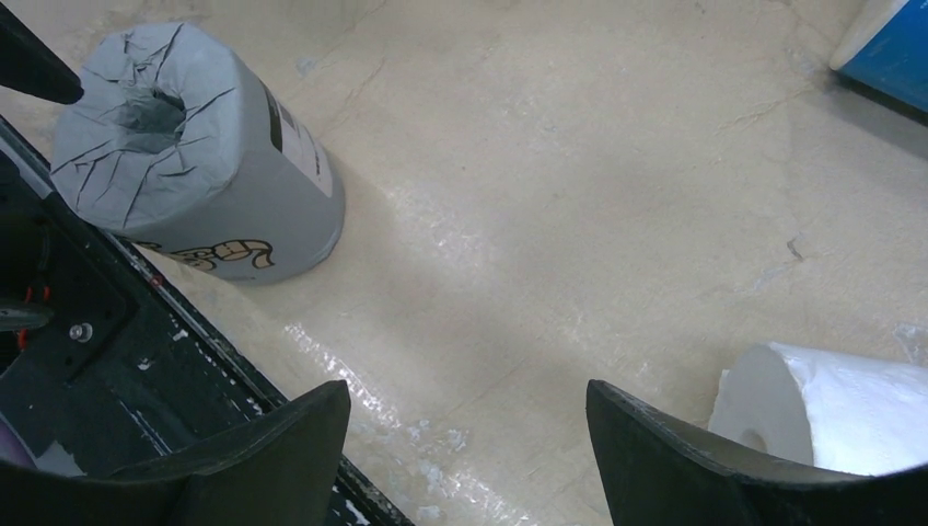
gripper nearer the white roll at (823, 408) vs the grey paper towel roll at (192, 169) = white roll
